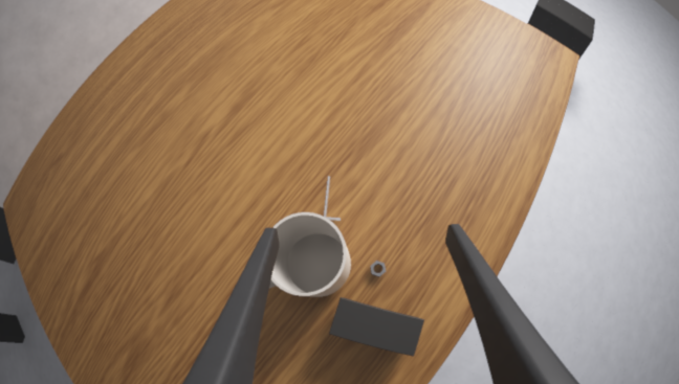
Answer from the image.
Query: What distance is the hex key located at 326,202 from the camera at in inches? A rough figure will do. Tell me briefly.
Result: Estimated at 17 inches.
Query: From where this photo was taken, how far away is the box located at 376,326 in inches? A rough figure will do. Tell me briefly.
Result: It's 13 inches away.
Query: Estimate depth: point 676,204. (Unit: inches) A rough figure will do. Tell me briefly.
Result: The camera is 40 inches from point 676,204.
Query: Could you work out the distance between point 216,217 and the hex key located at 326,202 in inches? A rough figure will do. Tell me briefly.
Result: Close to 7 inches.
Query: From this vantage point, how far off is the nut located at 381,265 in inches? A rough figure will do. Tell me briefly.
Result: About 16 inches from the camera.
Query: Distance of point 216,217 from the lens in inches? A rough figure will do. Tell me briefly.
Result: Close to 18 inches.
Query: camera to the mug located at 310,256 distance pls
(Unit: inches) A rough figure will do. Tell me briefly.
Result: Estimated at 16 inches.
Query: What's the depth of point 360,29 in this frame in inches? A rough figure will do. Tell me briefly.
Result: Around 22 inches.
